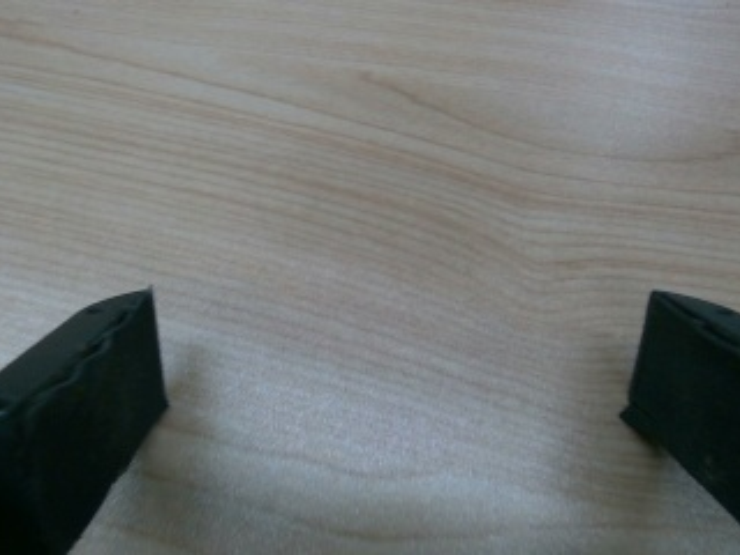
- Checking: how far is point 324,153 from my camera right now? Write numbers in words.
- twelve centimetres
- Checking: how far is point 410,89 from my camera right now? Write numbers in words.
- thirteen centimetres
- Checking: how far is point 461,313 from my camera right now? Write numbers in words.
- eleven centimetres
- Checking: how far is point 98,158 from my camera right now? Write numbers in words.
- twelve centimetres
